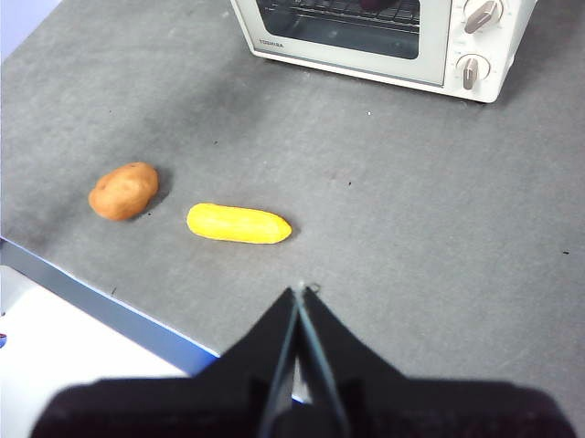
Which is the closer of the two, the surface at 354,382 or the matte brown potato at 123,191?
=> surface at 354,382
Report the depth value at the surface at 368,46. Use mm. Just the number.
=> 531
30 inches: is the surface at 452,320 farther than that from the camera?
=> no
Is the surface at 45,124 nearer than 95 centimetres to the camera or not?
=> yes
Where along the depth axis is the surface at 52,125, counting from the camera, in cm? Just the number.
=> 69.9
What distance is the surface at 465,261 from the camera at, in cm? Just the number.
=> 45.2
